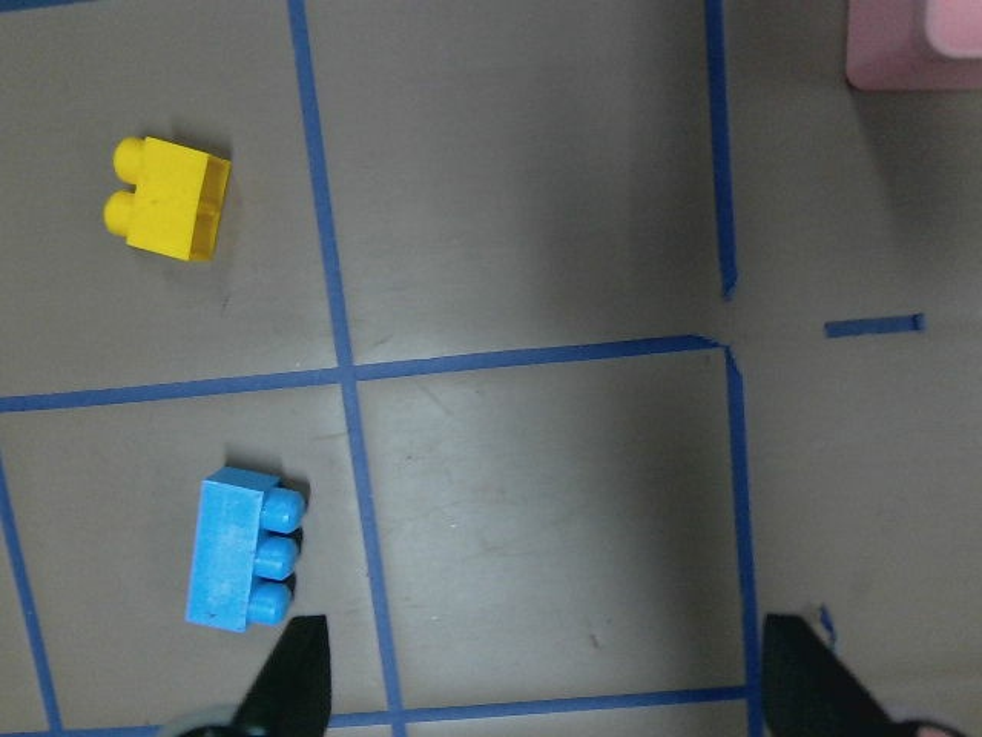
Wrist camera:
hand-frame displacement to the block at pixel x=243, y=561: Left 170 millimeters, down 91 millimeters, forward 269 millimeters.
